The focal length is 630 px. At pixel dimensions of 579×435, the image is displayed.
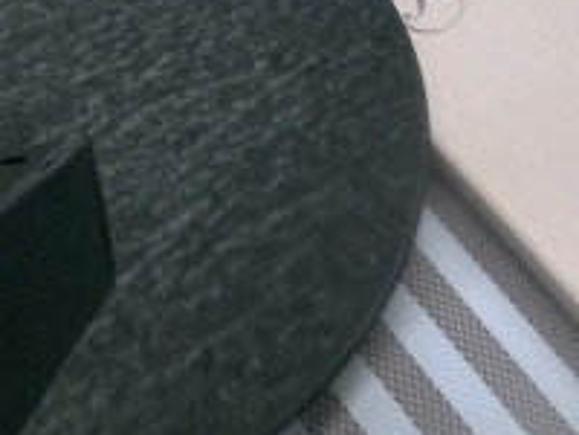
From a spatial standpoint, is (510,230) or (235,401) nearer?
(235,401)

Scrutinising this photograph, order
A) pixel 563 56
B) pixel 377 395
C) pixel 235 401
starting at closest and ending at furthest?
pixel 235 401 < pixel 377 395 < pixel 563 56

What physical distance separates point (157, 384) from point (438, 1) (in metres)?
0.16

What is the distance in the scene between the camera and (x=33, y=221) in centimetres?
7.5

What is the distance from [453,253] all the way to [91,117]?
0.11m

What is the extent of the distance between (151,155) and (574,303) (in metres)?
0.12

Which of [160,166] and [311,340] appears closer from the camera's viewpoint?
[311,340]

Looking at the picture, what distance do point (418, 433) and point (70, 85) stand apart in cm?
13.3

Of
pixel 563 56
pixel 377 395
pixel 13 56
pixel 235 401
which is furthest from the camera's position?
pixel 563 56

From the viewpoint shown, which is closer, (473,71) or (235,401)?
(235,401)

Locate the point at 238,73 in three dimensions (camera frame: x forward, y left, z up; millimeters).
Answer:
(186, 14, 41)

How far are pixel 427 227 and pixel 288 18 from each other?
0.248ft

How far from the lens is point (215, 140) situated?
0.18 meters

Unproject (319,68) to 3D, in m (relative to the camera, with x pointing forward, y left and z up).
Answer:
(0.184, -0.009, 0.043)

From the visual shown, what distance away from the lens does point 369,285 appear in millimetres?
152

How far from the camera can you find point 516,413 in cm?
16.1

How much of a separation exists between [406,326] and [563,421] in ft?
0.16

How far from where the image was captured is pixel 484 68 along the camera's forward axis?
0.21 meters

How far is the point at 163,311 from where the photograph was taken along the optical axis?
0.15m

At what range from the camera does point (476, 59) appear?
0.21 m

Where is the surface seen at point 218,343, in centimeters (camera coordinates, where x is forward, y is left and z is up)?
(14.9, 1.6, -2.9)

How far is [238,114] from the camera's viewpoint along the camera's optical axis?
18.0 centimetres

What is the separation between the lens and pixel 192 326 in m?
0.15
